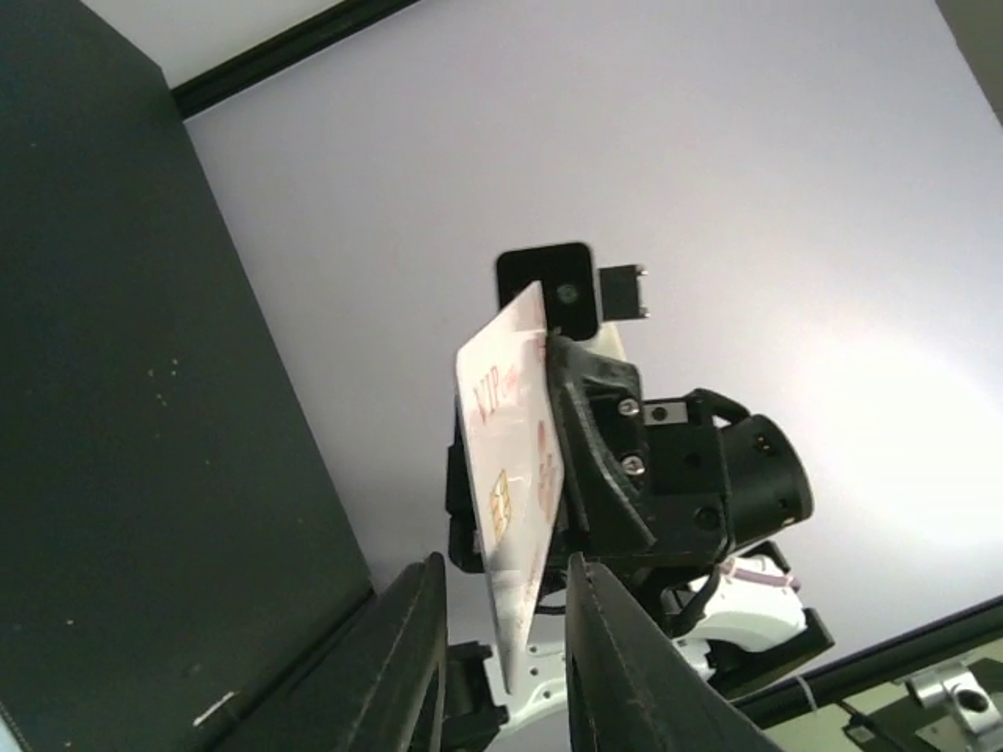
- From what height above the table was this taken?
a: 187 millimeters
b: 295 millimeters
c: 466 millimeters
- b: 295 millimeters
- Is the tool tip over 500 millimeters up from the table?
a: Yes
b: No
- b: No
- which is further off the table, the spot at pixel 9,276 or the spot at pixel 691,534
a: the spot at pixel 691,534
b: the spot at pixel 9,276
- a: the spot at pixel 691,534
